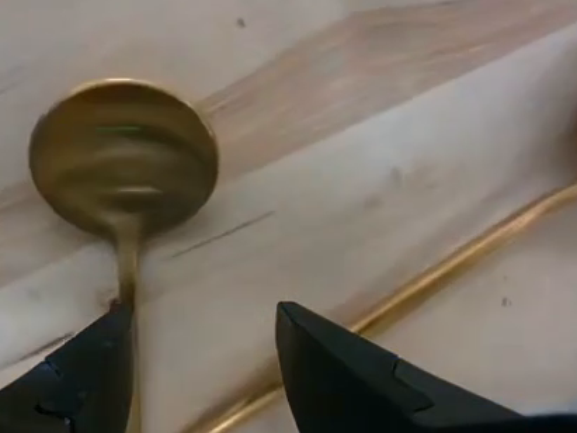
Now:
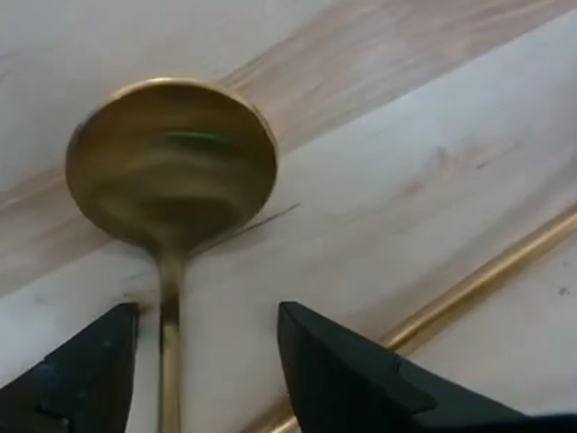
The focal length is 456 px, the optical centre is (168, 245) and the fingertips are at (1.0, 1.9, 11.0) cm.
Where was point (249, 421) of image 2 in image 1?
[205, 409]
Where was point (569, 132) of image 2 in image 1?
[504, 158]
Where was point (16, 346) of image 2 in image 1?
[6, 336]
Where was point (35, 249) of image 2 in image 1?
[25, 246]
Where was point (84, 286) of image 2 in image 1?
[68, 281]
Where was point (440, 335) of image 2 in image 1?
[384, 334]
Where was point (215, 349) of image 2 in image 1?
[178, 341]
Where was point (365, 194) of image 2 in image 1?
[328, 206]
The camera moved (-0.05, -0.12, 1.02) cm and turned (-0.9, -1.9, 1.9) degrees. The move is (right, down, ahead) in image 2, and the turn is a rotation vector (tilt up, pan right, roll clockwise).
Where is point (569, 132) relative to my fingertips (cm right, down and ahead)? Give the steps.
Match in image 1: (504, 158)
Lens distortion: small
Without the rotation = (504, 158) rotated by (0.9, 1.9, -1.9) degrees = (526, 137)
Shift in x = 526 - 569 = -43 px
Pixels from centre = 526 - 168 = 358 px
Depth = (focal length · move right - pixels from centre · move ahead) / shift = (456 · (-0.05) - 358 · 1.02) / (-43) = (-22.8 - 365.16) / (-43) = -387.96 / (-43) = 9.0 cm
Right of the camera = (x - centre x) · depth / focal length = (569 - 168) · 9.0 / 456 = 7.9 cm
Down from the camera = (y - centre y) · depth / focal length = (132 - 245) · 9.0 / 456 = -2.2 cm
Offset = (right, down, depth) - fingertips = (7.9, -2.2, 9.0) - (1.0, 1.9, 11.0) = (6.9, -4.1, -2.0) cm
Is that point where the fingertips would close? no
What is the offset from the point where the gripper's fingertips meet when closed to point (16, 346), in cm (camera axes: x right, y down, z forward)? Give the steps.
Match in image 1: (6, 336)
Lens distortion: small
Without the rotation = (6, 336) rotated by (0.9, 1.9, -1.9) degrees = (26, 333)
Shift in y = 333 - 346 = -13 px
Pixels from centre = 333 - 245 = 88 px
Depth = (focal length · move down - pixels from centre · move ahead) / shift = (456 · (-0.12) - 88 · 1.02) / (-13) = (-54.72 - 89.76) / (-13) = -144.48 / (-13) = 11.1 cm
Right of the camera = (x - centre x) · depth / focal length = (16 - 168) · 11.1 / 456 = -3.7 cm
Down from the camera = (y - centre y) · depth / focal length = (346 - 245) · 11.1 / 456 = 2.5 cm
Offset = (right, down, depth) - fingertips = (-3.7, 2.5, 11.1) - (1.0, 1.9, 11.0) = (-4.7, 0.6, 0.1) cm
Is that point where the fingertips would close? maybe
